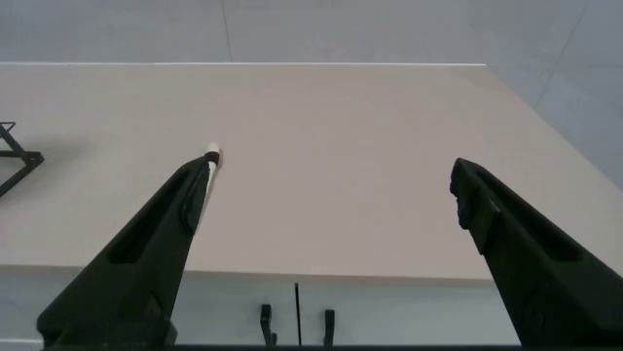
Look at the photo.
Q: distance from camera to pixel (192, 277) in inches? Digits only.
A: 13.8
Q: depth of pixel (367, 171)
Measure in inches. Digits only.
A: 18.3
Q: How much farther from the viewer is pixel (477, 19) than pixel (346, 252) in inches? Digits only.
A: 13.0
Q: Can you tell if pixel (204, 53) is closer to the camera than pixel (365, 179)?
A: no
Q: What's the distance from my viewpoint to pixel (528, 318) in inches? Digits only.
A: 3.1
